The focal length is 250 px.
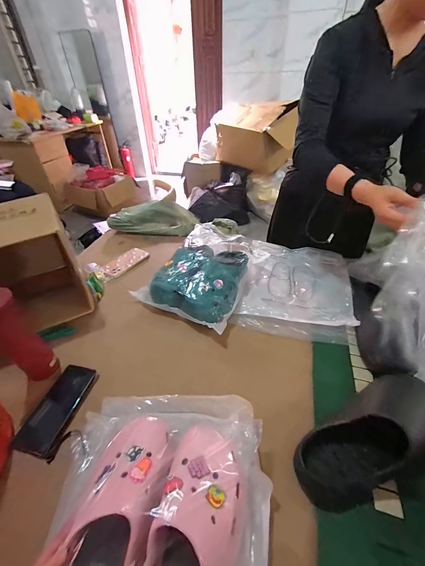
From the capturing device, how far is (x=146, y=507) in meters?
0.304

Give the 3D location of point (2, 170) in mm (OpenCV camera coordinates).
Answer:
(-1522, -813, 1814)

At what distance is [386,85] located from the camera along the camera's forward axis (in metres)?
0.658

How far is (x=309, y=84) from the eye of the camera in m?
0.650

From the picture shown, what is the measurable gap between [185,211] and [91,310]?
0.680 m

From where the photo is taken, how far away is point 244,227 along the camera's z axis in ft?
7.670

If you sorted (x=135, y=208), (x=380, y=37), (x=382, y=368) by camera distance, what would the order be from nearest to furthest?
(x=382, y=368), (x=380, y=37), (x=135, y=208)

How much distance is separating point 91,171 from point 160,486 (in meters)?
2.734

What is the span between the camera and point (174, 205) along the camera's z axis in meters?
1.151

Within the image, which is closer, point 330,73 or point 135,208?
point 330,73

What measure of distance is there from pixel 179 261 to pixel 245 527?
0.548m

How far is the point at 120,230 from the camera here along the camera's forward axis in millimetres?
1040

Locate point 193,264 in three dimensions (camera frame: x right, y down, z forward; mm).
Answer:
(-52, -51, 676)

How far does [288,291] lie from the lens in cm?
76.4

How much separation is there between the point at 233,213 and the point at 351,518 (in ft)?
7.799

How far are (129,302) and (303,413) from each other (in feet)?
1.726

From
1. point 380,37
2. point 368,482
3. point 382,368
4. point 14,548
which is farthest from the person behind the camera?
point 380,37

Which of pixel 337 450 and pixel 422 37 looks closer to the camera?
pixel 337 450

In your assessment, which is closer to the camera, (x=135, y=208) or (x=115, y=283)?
(x=115, y=283)

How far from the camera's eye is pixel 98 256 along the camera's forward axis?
0.932m

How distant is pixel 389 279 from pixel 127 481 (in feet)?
1.743

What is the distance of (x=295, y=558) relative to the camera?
0.349 metres

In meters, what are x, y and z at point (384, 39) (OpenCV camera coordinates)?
(0.418, -0.594, 0.609)
